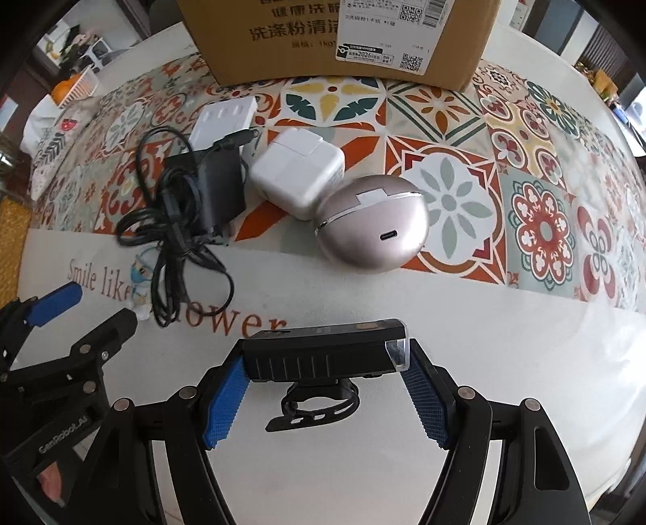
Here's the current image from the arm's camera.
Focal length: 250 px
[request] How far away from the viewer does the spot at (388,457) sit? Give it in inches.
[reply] 4.9 inches
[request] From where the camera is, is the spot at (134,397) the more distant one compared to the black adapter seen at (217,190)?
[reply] Yes
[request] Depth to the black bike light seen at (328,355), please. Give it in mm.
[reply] 99 millimetres
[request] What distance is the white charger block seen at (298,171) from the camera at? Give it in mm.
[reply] 126 millimetres
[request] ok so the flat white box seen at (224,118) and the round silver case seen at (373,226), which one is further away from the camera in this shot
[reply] The flat white box
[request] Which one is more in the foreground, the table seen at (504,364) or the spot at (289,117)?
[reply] The table seen at (504,364)
